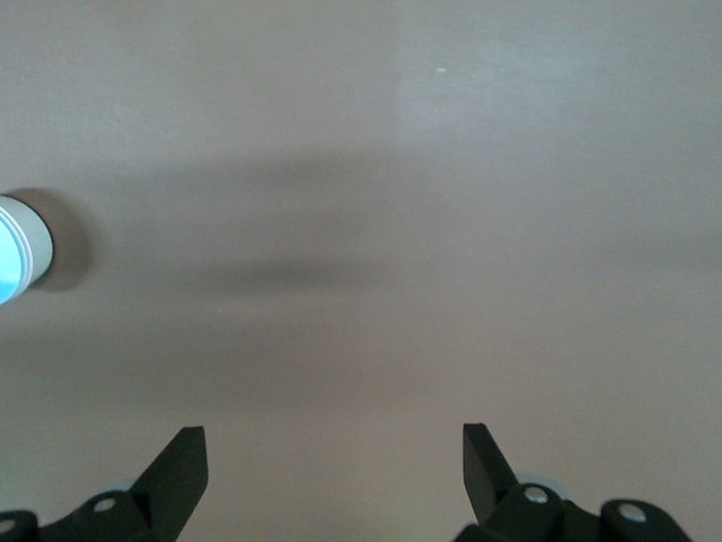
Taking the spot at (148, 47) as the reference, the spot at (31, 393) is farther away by 15.3 cm.
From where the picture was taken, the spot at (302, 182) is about 45.0 cm away.
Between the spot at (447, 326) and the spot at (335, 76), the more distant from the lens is the spot at (447, 326).
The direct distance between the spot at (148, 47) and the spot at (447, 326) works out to 41.7 cm.
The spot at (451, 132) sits 41.9 cm from the camera.
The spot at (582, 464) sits 52.8 cm from the camera.
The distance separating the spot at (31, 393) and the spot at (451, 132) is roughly 62.3 cm.
